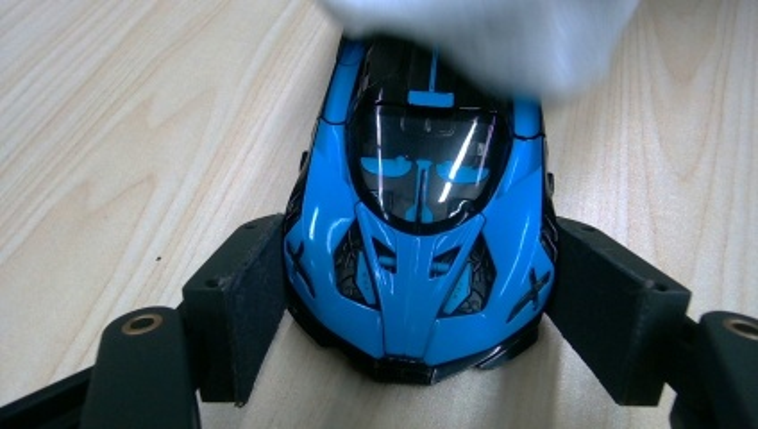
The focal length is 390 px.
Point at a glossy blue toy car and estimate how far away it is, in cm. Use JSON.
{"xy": [419, 217], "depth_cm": 8.3}
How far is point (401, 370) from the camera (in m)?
0.080
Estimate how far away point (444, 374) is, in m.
0.080
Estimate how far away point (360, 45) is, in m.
0.099
